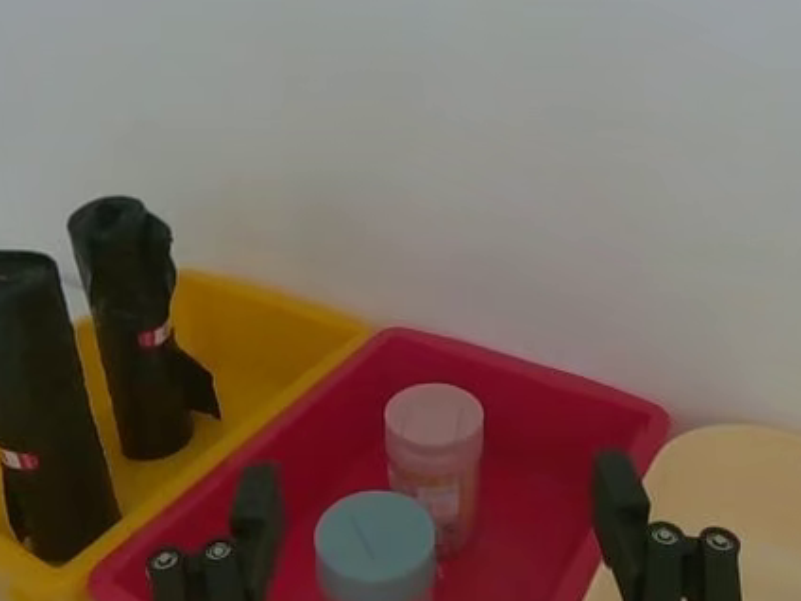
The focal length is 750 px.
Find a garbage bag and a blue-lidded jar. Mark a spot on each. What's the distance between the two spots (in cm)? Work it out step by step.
Garbage bag: pixel (23, 399), depth ≈ 33.5 cm
Blue-lidded jar: pixel (374, 550), depth ≈ 29.3 cm
Gap across the image ≈ 17.0 cm
Depth gap = 33.5 - 29.3 = 4.2 cm
Distance = √(gap across the image² + depth gap²) = √(17.0² + 4.2²) = 17.5 cm
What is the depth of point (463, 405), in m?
0.38
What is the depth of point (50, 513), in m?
0.37
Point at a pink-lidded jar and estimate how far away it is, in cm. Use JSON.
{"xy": [433, 431], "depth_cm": 36.0}
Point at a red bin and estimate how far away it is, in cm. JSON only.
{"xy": [552, 412], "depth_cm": 42.1}
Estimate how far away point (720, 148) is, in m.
0.33
